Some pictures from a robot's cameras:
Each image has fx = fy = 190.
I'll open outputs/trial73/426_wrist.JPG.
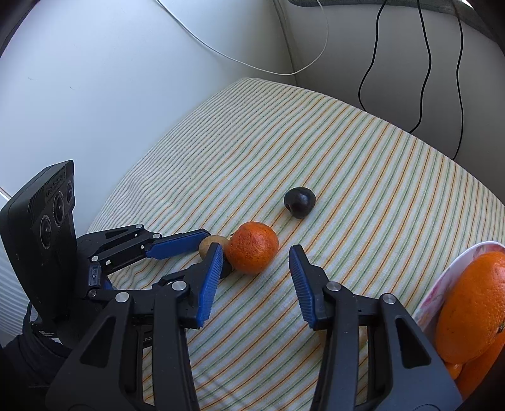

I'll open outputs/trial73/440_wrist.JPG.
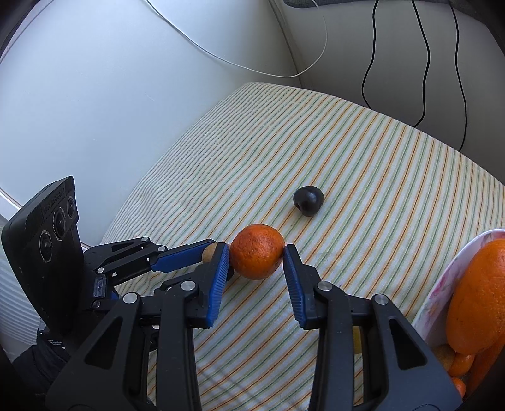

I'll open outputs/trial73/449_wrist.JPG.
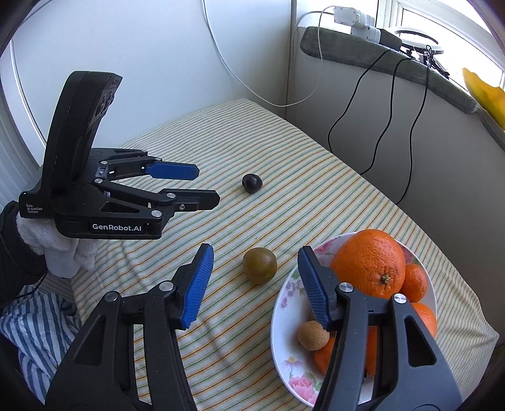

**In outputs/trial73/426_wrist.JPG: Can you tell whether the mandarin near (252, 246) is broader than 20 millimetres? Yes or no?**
Yes.

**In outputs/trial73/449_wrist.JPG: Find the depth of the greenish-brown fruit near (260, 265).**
It's roughly 162 millimetres from the lens.

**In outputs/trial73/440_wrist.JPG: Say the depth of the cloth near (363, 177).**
Around 150 millimetres.

